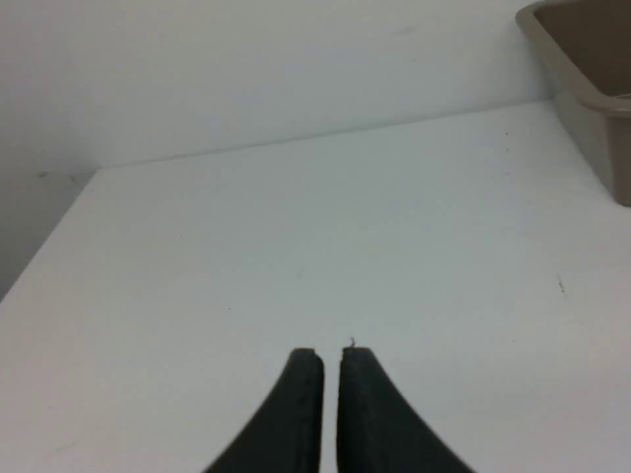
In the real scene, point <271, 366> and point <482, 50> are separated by 35.2 cm, point to point.
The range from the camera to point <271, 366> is 34.0 cm.
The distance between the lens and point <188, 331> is 37.7 cm.
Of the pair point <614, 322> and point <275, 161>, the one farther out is point <275, 161>.
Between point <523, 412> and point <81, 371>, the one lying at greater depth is point <81, 371>.
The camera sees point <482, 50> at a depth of 53.1 cm.
